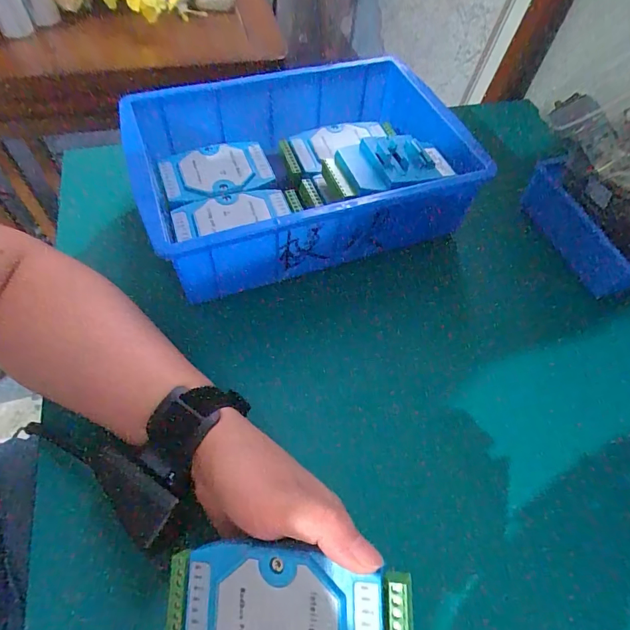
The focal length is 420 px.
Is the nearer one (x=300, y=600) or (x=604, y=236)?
(x=300, y=600)

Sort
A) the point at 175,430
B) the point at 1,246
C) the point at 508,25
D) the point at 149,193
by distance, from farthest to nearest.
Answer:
1. the point at 508,25
2. the point at 149,193
3. the point at 1,246
4. the point at 175,430

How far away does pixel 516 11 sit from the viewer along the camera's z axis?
0.591 meters

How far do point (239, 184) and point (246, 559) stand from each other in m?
0.308

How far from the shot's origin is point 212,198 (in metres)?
0.376

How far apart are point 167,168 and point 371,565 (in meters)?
0.368

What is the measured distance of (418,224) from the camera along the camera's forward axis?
370mm

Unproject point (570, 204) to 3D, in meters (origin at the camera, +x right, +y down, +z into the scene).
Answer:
(0.228, -0.099, 0.370)

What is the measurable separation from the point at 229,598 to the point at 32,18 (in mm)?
897

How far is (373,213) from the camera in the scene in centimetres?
34.1

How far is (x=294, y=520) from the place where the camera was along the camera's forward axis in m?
0.200

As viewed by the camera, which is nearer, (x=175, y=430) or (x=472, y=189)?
(x=175, y=430)

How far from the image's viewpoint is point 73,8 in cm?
70.3

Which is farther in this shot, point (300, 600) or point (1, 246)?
point (1, 246)

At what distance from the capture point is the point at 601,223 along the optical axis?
37.2 centimetres

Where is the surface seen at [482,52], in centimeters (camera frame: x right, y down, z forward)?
(25.9, -40.6, 64.2)

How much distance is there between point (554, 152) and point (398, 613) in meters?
0.365

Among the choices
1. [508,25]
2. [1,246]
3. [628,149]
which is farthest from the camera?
[508,25]

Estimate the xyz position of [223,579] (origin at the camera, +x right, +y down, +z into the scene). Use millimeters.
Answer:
(-46, 133, 209)

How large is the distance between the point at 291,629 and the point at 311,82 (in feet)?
1.493

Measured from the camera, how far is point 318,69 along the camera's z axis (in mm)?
427

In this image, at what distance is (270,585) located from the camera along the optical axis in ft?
0.661

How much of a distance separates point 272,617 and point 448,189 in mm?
321
